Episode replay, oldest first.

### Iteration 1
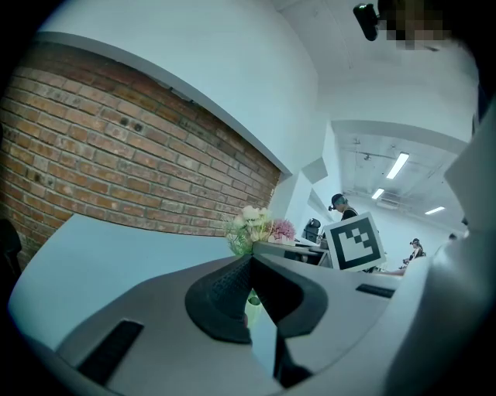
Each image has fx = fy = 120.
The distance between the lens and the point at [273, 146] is 75 cm.
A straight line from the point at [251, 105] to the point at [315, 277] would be 74 cm long.
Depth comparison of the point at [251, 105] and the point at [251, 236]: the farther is the point at [251, 105].
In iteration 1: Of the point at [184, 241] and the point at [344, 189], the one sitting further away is the point at [344, 189].

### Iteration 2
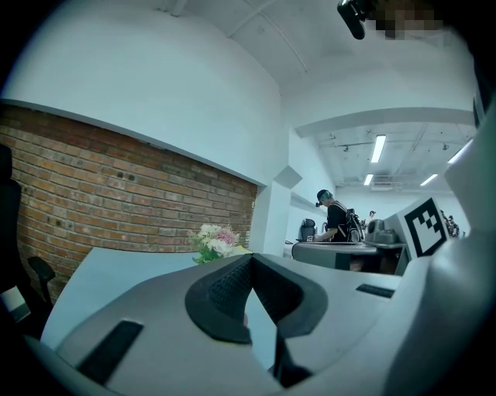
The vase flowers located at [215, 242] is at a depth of 33 cm.
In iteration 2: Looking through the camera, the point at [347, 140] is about 214 cm away.
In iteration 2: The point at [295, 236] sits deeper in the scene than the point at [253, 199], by 76 cm.
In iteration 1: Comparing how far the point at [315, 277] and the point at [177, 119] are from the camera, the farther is the point at [177, 119].
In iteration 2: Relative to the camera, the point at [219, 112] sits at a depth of 76 cm.
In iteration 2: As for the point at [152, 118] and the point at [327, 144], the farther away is the point at [327, 144].
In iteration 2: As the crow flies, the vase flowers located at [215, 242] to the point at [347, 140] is 336 cm.
